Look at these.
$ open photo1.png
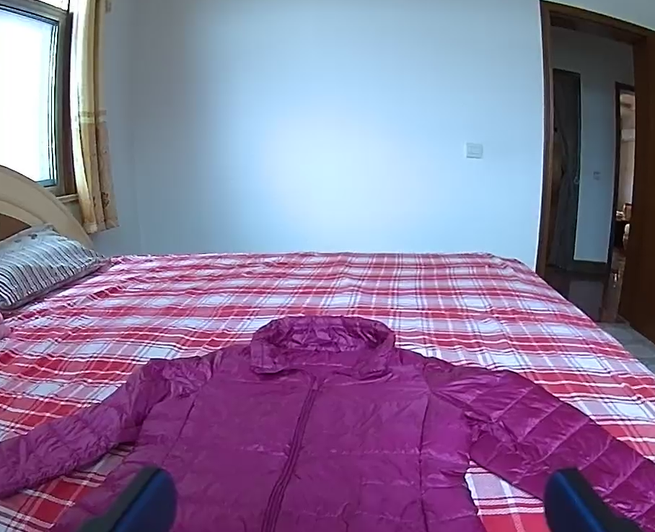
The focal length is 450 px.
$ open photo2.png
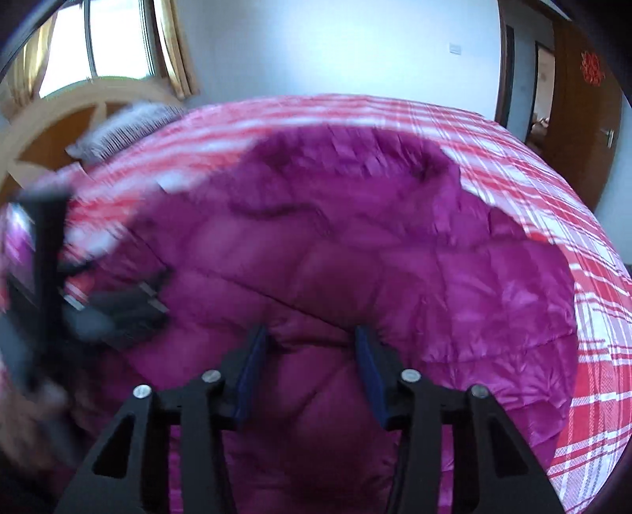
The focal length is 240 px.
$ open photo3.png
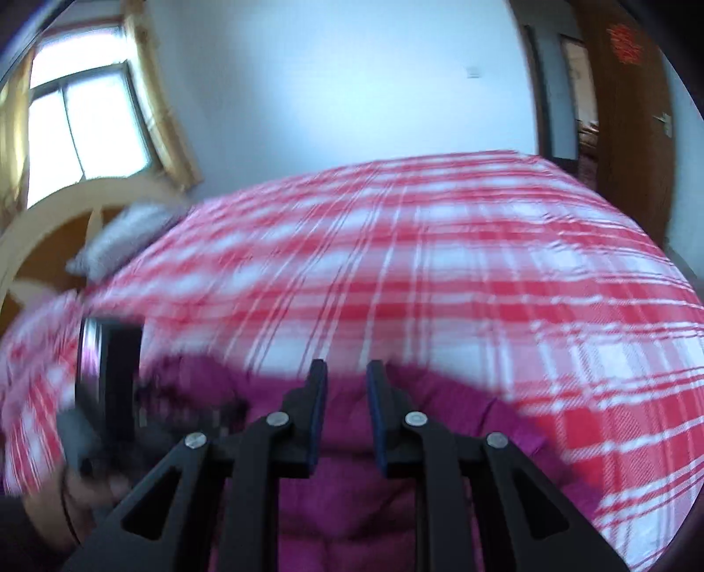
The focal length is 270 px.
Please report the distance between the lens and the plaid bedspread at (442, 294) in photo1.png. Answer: ~1.10 m
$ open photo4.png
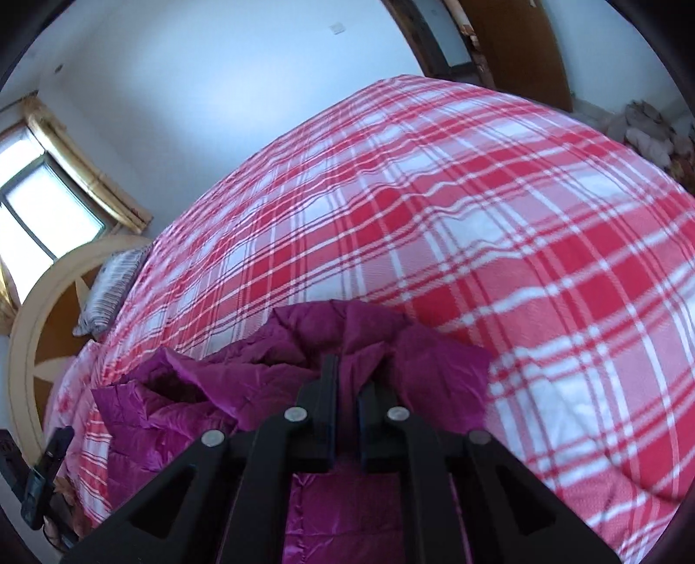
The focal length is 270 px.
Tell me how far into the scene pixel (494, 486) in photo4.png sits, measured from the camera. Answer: ~0.05 m
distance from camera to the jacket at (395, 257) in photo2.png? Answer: ~0.16 m
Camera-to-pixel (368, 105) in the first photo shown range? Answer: ~2.39 m
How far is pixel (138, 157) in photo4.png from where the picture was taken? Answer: ~1.31 m
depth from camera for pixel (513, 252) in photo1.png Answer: ~2.48 m
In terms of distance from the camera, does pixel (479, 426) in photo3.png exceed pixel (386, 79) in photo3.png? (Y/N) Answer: N
